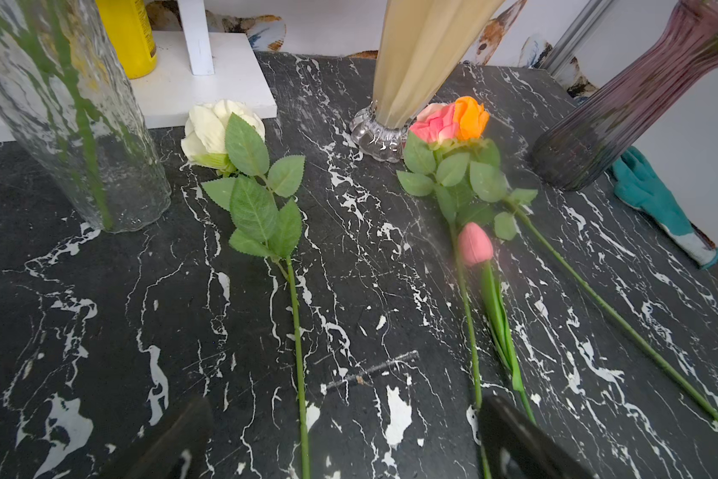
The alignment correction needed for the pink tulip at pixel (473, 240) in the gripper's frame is 0.14 metres to the right and 0.05 metres down.
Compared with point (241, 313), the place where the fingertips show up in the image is lower.
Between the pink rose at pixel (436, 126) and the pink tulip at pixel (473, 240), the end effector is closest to the pink tulip.
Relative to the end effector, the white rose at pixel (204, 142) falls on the left.
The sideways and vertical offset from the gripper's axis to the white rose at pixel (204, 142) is 0.14 metres to the left and 0.05 metres up.
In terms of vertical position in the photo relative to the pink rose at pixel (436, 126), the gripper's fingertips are further down.
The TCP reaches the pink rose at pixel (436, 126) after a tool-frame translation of 0.12 metres to the right, 0.05 metres up and 0.35 metres forward.
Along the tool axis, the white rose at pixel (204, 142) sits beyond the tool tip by 0.24 metres.
